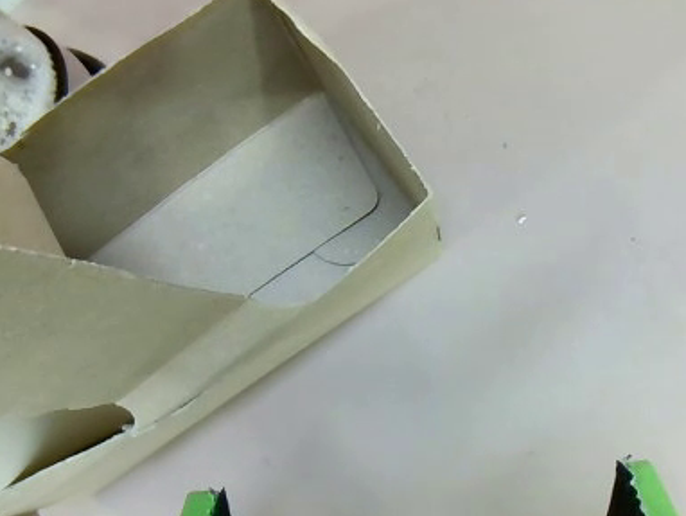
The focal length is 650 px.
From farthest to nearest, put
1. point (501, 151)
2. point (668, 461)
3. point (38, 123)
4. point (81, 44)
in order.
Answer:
point (81, 44)
point (501, 151)
point (668, 461)
point (38, 123)

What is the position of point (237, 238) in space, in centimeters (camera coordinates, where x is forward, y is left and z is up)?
(26.2, 4.3, 0.8)

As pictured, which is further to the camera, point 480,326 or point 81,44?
point 81,44

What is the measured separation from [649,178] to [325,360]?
14.4cm

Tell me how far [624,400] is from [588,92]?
4.77 inches

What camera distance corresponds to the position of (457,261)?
0.795ft

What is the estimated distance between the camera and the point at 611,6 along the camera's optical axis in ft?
0.81

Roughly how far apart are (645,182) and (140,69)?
0.18 meters

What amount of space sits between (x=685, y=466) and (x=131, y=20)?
0.31 metres

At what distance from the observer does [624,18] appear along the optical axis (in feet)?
0.80

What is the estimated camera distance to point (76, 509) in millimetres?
259

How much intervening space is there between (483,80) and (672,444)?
0.16 m

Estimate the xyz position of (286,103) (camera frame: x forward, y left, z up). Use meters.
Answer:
(0.260, 0.023, 0.063)

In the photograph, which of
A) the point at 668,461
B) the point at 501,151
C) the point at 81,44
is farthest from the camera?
the point at 81,44

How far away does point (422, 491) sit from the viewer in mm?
230

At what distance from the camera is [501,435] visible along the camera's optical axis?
228mm

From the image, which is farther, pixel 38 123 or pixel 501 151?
pixel 501 151

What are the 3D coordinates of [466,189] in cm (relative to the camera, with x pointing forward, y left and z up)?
(24.6, -4.7, 2.7)

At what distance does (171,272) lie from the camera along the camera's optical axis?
0.27 meters

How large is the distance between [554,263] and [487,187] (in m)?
0.04

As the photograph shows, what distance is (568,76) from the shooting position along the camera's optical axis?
24.5cm

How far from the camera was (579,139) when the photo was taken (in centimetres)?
24.0
